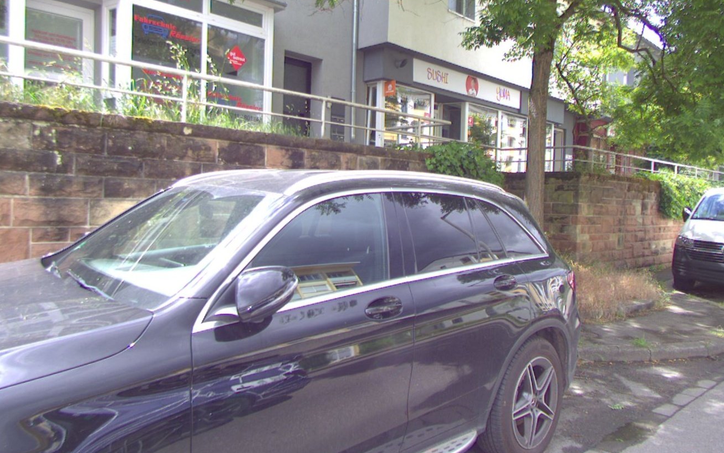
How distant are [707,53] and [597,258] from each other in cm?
437

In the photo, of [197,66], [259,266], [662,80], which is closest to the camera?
[259,266]

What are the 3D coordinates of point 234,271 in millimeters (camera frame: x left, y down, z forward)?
(849, 284, 3611)

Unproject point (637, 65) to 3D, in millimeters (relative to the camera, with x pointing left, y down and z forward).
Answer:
(-4676, -2659, 9622)

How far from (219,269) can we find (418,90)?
35.2ft

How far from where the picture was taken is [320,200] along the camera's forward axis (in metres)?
2.48

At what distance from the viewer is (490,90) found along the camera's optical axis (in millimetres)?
14675

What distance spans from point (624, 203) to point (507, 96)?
17.8 ft

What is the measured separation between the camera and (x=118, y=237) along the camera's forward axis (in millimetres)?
3029

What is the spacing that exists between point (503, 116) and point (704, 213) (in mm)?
6232

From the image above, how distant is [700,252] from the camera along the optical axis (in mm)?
9896

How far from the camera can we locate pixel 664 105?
34.4 ft

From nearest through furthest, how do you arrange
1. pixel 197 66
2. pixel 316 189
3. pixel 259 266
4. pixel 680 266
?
pixel 316 189, pixel 259 266, pixel 197 66, pixel 680 266

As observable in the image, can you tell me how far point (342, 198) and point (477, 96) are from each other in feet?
40.8

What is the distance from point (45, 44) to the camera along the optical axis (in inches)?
150

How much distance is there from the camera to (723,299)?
336 inches

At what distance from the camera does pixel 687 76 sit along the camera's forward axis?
229 inches

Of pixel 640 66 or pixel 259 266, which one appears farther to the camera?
pixel 640 66

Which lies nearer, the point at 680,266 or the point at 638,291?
the point at 638,291

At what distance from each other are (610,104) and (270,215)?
37.7 feet

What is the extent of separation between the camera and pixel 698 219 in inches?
409

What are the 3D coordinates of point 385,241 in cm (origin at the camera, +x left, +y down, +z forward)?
(-10, 7, 267)

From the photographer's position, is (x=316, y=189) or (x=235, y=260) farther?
(x=235, y=260)
